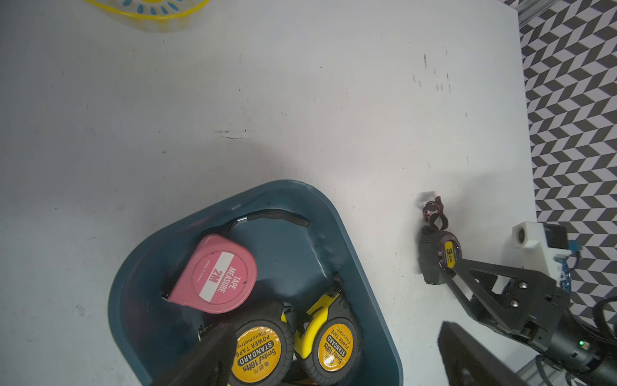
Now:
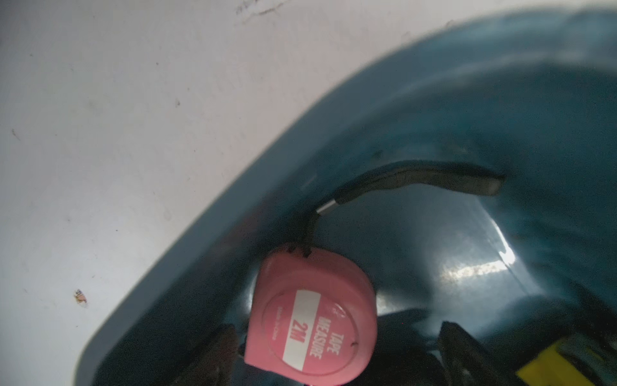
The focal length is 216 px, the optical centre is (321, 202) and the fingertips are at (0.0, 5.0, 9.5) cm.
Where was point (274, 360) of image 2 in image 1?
[192, 296]
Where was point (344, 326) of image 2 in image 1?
[241, 272]
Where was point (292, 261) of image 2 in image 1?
[221, 238]
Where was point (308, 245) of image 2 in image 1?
[229, 234]
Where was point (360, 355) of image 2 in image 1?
[245, 289]
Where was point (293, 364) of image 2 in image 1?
[205, 298]
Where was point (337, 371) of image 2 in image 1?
[231, 300]
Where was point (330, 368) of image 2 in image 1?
[228, 298]
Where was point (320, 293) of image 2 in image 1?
[234, 254]
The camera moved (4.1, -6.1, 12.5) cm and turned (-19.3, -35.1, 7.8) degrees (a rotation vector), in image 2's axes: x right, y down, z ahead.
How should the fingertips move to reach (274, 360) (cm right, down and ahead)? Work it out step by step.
Same point in image 1: (192, 296)
Lens distortion: small
Without the rotation = (192, 296) rotated by (19.3, 35.1, -7.8) degrees = (348, 215)
Shift in y = 215 − 360 = -145 px
Pixels from centre = 215 − 202 = 13 px
Depth = (focal length × move down − pixels from centre × move ahead) ÷ shift = (216 × (-6.1) − 13 × 12.5) ÷ (-145) = (-1317.6 − 162.5) ÷ (-145) = -1480.1 ÷ (-145) = 10.2 cm
Right of the camera ≈ -2.3 cm
Down from the camera ≈ 6.9 cm
From the fingertips = (right, down, depth) − fingertips = (-2.3, 6.9, 10.2) − (0.0, 5.0, 9.5) = (-2.3, 1.9, 0.7) cm
Between the fingers? no
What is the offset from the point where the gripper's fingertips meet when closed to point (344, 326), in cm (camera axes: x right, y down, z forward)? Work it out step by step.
Same point in image 1: (241, 272)
Lens distortion: small
Without the rotation = (241, 272) rotated by (19.3, 35.1, -7.8) degrees = (384, 195)
Shift in y = 195 − 326 = -131 px
Pixels from centre = 195 − 202 = -7 px
Depth = (focal length × move down − pixels from centre × move ahead) ÷ shift = (216 × (-6.1) − (-7) × 12.5) ÷ (-131) = (-1317.6 − (-87.5)) ÷ (-131) = -1230.1 ÷ (-131) = 9.4 cm
Right of the camera ≈ 1.0 cm
Down from the camera ≈ 5.0 cm
From the fingertips = (right, down, depth) − fingertips = (1.0, 5.0, 9.4) − (0.0, 5.0, 9.5) = (1.0, 0.0, -0.1) cm
Between the fingers? yes
